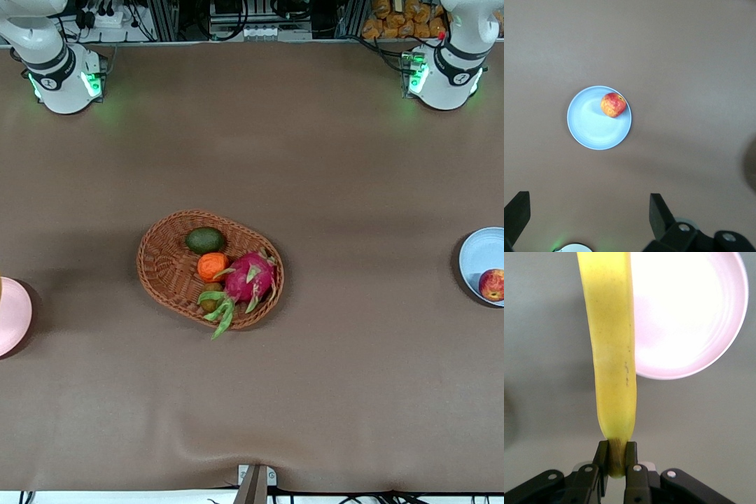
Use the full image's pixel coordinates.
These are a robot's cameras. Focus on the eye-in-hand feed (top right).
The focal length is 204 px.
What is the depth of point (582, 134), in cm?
65.5
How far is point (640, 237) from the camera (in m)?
0.722
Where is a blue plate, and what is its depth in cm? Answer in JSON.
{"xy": [590, 125], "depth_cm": 65.4}
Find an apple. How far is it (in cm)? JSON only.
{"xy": [612, 104], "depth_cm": 57.1}
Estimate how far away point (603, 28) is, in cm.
61.6
